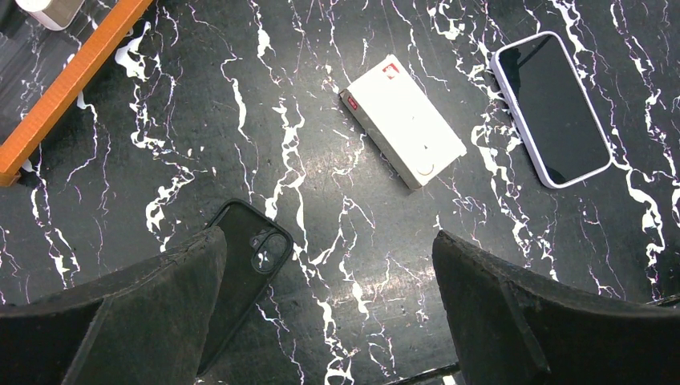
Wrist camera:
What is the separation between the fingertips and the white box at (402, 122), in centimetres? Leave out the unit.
18.7

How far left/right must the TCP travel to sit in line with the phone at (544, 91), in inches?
8.3 to the right

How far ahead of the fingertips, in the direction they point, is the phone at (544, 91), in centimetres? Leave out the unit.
21.6

